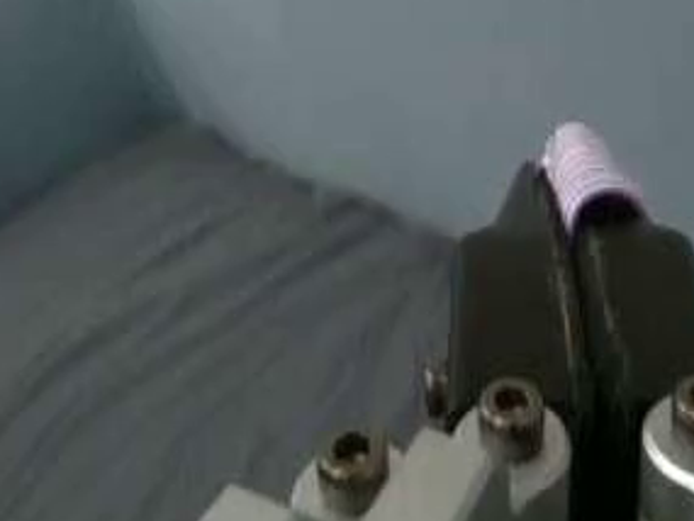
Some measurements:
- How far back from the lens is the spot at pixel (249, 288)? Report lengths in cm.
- 85.0 centimeters
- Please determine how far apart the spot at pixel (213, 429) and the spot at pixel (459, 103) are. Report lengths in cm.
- 31.7 centimeters
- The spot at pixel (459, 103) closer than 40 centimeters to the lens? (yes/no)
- no
